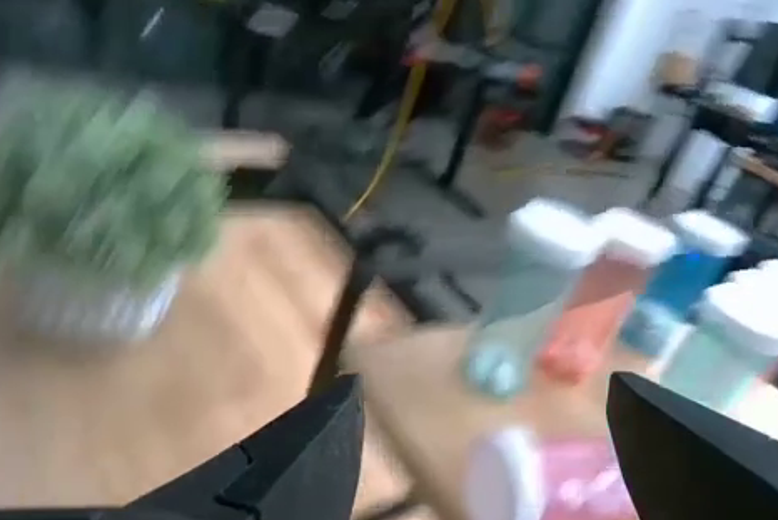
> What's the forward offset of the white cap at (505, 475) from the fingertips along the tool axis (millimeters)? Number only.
27
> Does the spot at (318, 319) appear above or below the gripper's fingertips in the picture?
above
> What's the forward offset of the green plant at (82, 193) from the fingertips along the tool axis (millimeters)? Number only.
177
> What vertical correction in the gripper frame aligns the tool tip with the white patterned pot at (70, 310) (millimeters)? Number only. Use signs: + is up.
-56
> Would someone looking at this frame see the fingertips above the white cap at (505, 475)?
yes
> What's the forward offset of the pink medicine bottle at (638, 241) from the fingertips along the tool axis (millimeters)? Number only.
82
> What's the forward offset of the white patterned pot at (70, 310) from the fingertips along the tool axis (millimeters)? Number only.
189
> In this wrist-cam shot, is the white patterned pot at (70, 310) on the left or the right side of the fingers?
left
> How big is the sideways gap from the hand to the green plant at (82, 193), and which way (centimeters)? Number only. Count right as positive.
-19.4
